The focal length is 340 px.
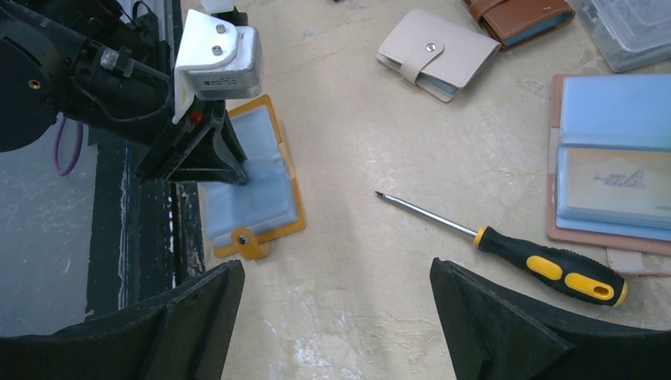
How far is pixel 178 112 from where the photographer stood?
0.22 metres

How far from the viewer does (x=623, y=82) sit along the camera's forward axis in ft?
0.93

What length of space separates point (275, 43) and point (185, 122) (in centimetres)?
27.1

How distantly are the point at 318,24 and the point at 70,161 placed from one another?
38.8 cm

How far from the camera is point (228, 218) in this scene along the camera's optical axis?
0.35 metres

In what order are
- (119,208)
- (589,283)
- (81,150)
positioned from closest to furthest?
(589,283) → (119,208) → (81,150)

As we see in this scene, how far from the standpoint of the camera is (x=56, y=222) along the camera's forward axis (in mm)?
435

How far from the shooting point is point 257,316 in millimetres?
324

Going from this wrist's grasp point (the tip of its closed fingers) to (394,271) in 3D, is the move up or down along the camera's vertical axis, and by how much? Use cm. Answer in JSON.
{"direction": "down", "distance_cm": 4.1}

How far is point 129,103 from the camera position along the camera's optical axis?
0.736 ft

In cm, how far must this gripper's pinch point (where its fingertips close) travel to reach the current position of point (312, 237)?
19.1

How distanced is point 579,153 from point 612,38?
106mm

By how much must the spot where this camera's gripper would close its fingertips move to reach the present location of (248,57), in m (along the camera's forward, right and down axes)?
(0.049, -0.052, -0.105)

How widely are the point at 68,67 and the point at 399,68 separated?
0.28 m

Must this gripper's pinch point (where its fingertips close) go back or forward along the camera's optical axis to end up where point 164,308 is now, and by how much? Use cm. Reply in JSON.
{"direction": "back", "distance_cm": 5.8}

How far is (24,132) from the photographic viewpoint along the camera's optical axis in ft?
0.54

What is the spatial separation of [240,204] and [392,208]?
6.01 inches

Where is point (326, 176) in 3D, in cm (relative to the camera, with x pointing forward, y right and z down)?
(35.8, -1.6, -1.9)

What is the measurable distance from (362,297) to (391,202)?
3.59 inches

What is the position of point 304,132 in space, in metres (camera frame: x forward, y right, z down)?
(0.387, -0.042, -0.070)

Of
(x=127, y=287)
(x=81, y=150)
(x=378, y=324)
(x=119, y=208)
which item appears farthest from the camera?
(x=81, y=150)

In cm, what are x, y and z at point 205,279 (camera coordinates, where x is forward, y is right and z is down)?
(11.6, -4.6, 2.9)

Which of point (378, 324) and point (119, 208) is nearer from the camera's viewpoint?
point (378, 324)

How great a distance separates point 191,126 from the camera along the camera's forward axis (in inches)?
9.37

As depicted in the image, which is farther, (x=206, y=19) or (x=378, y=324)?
(x=378, y=324)

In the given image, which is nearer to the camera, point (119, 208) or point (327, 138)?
point (327, 138)

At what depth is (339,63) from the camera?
1.346 ft
